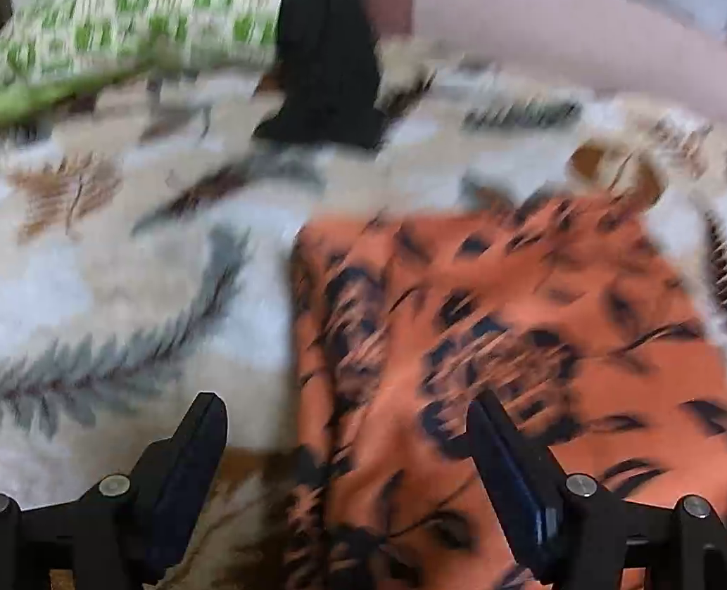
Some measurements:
- camera depth of the leaf-patterned blanket seen at (x=64, y=297): 24.2 centimetres.
- the black garment seen at (x=324, y=37) observed depth: 40.6 centimetres.
- the point at (x=286, y=186) camera depth: 29.3 centimetres.
- measured depth of the point at (x=181, y=254): 25.1 centimetres.
- farthest of the point at (x=77, y=476) and the point at (x=433, y=190): The point at (x=433, y=190).
- farther one between the point at (x=409, y=144) and the point at (x=15, y=351): The point at (x=409, y=144).
